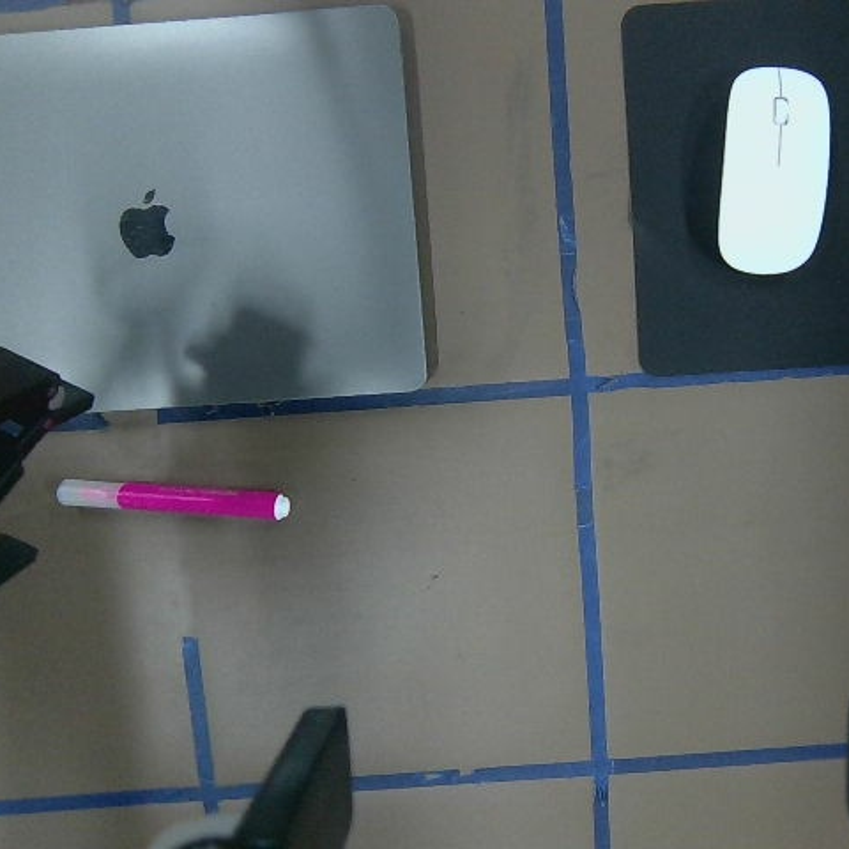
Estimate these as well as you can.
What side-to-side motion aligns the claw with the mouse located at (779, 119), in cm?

11.8 centimetres right

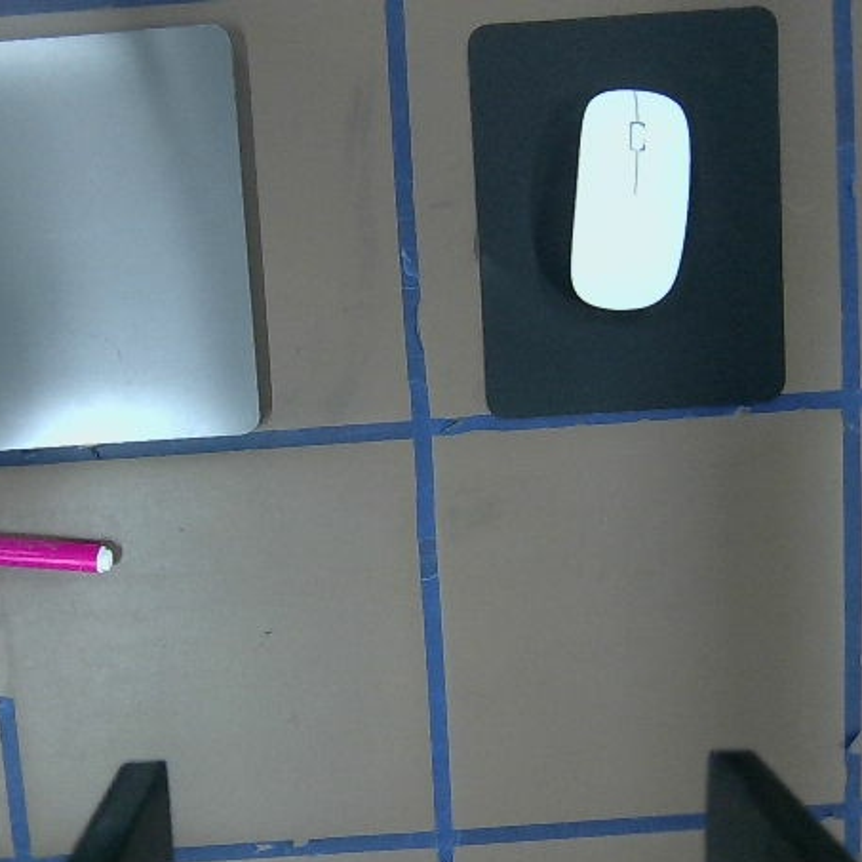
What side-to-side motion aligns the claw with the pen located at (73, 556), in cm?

17.2 centimetres left

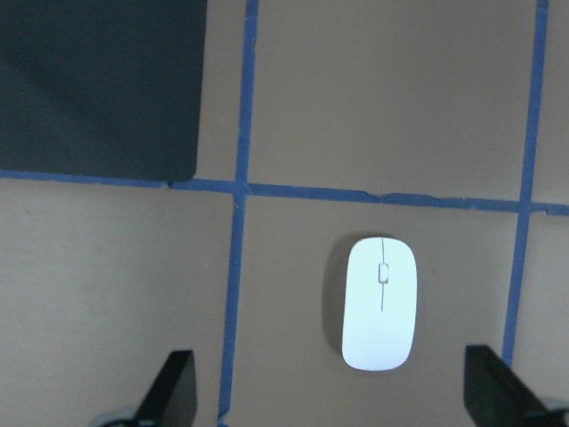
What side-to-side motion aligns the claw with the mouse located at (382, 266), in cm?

5.5 centimetres right

